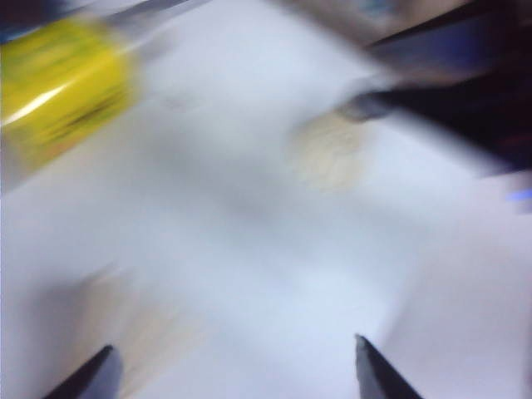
Exercise: find the lateral displacement from the fingertips to the shuttlecock at (126, 316). Round it. 7 centimeters left
How deep is the shuttlecock at (126, 316) relative to the fingertips, in the gripper's pointing direction? Round it. about 9 centimeters
